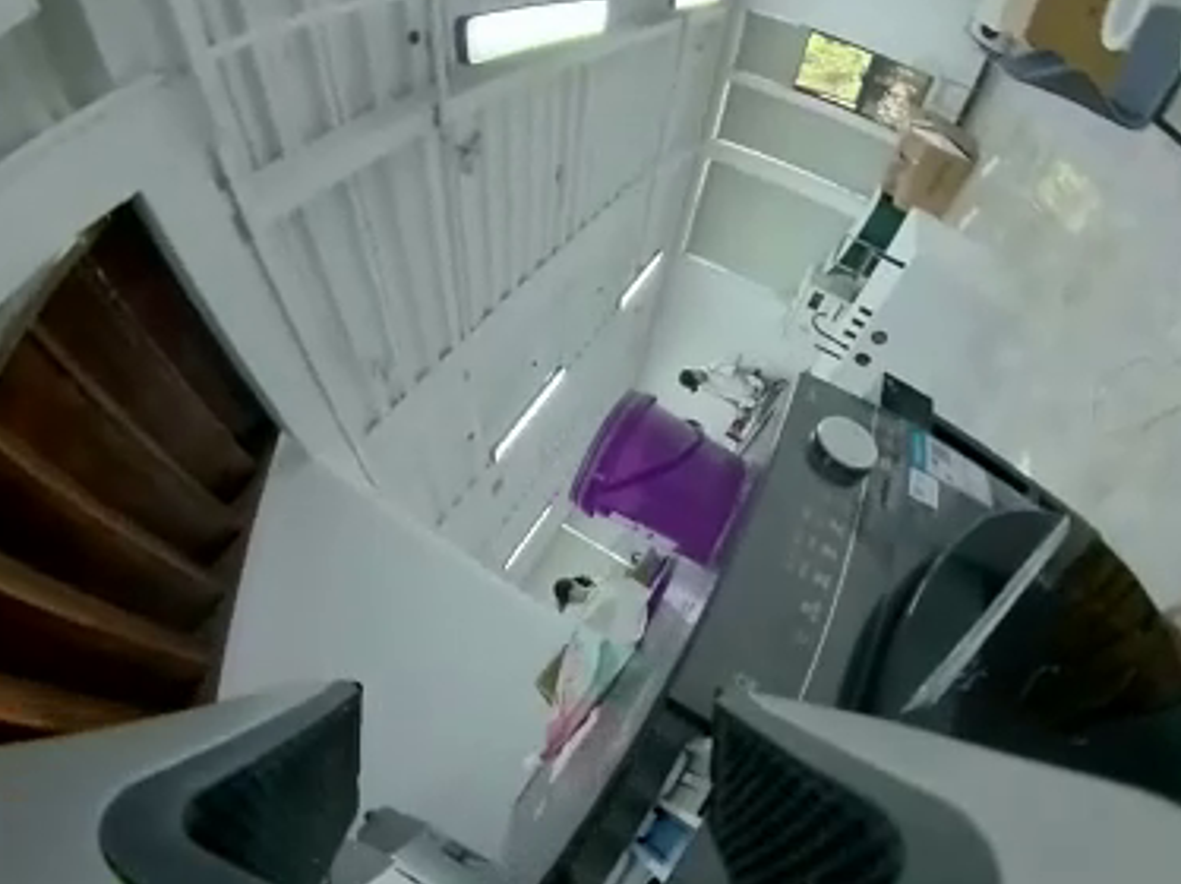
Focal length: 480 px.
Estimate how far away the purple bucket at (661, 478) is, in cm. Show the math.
Actual span ≈ 12.6 cm
Edges: (641, 529), (688, 425)
Span in the image = √((688 - 641)² + (529 - 425)²) = 114 px
Distance from the camera = focal length · actual span / span in the image = 480 · 12.6 / 114 = 53.1 cm
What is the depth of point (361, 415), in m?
2.66
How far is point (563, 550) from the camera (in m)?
6.21
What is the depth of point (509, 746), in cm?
153.2
